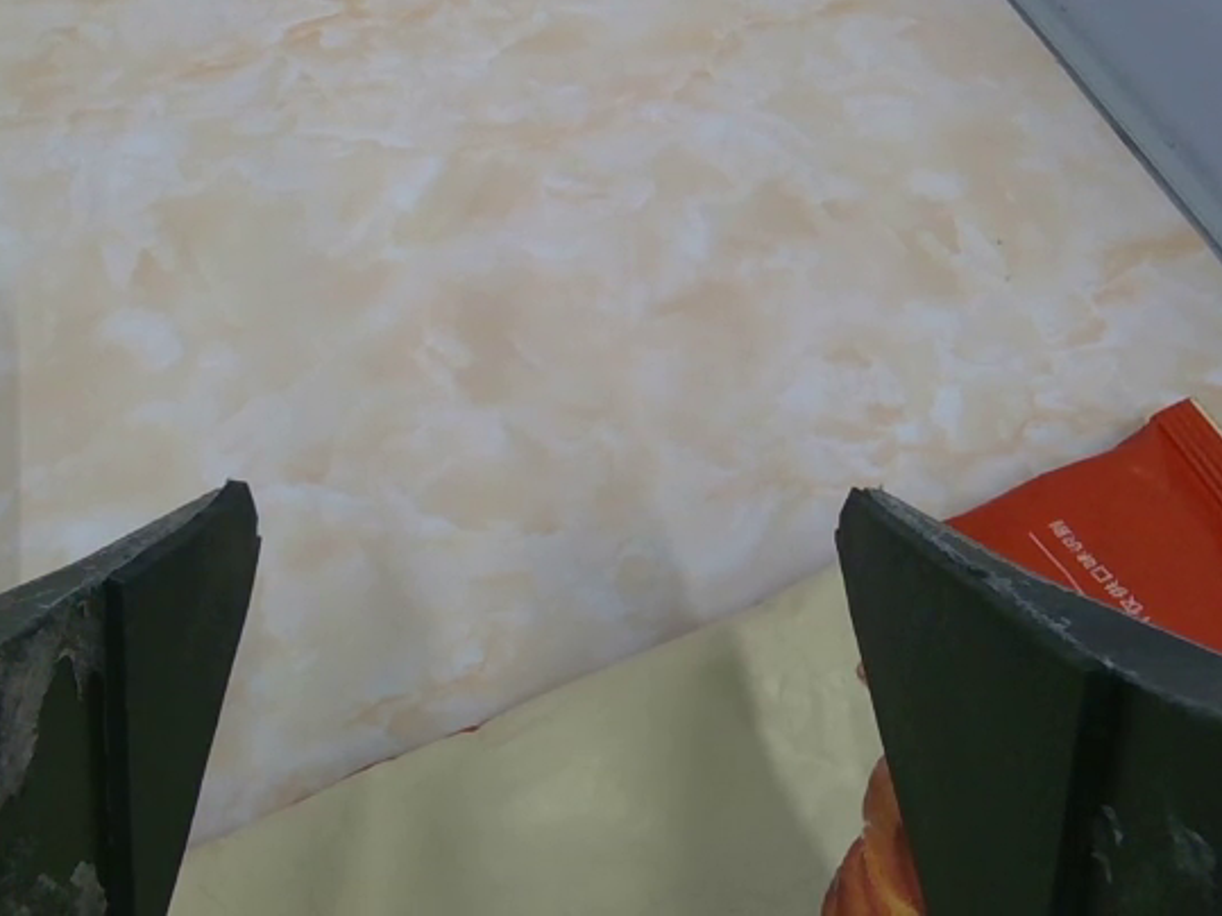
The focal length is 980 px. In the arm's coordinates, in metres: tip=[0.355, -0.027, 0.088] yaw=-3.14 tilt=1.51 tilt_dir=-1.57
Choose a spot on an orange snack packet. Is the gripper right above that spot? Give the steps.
Orange snack packet: at (1157, 529)
Going straight down, the gripper lands at: (557, 684)
Offset right in the image: about 0.132 m
Offset up in the image: about 0.028 m
Image right, in the arm's axes = (cos(yaw), sin(yaw)) = (cos(-3.14), sin(-3.14)) = (-1.000, -0.002)
Image up, in the arm's axes = (-sin(yaw), cos(yaw)) = (0.002, -1.000)
Move = offset right * image right + offset up * image up = 0.132 * (-1.000, -0.002) + 0.028 * (0.002, -1.000) = (-0.132, -0.028) m
New position = tip + move = (0.355, -0.027) + (-0.132, -0.028) = (0.223, -0.055) m
Distance to move = sqrt((-0.132)^2 + (-0.028)^2) = 0.135 m
Lined up (within 0.02 m)? 0.135 >= 0.02, so no
